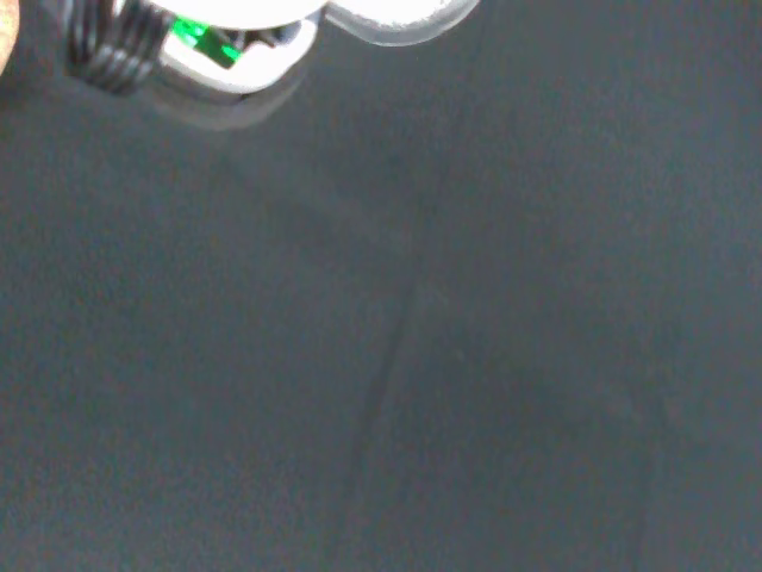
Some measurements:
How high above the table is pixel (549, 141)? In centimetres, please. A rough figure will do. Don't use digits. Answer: zero centimetres
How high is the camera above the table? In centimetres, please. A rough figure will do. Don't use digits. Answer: thirty centimetres
